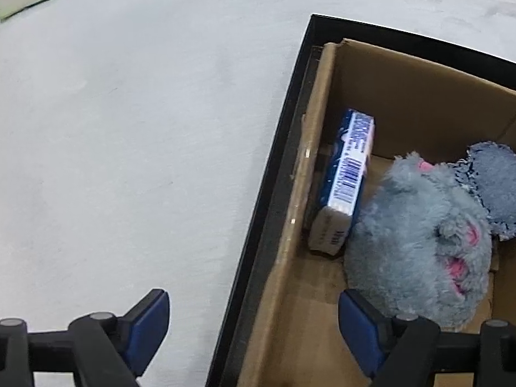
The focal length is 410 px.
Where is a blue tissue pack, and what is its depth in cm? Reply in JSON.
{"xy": [346, 167], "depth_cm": 21.4}
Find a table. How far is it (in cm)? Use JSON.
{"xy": [93, 105], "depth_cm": 33.4}
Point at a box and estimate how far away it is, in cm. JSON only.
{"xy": [427, 89], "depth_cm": 21.3}
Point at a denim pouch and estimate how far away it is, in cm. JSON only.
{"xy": [496, 184], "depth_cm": 20.5}
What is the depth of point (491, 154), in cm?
21.8
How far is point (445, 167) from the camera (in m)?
0.20
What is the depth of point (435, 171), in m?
0.20
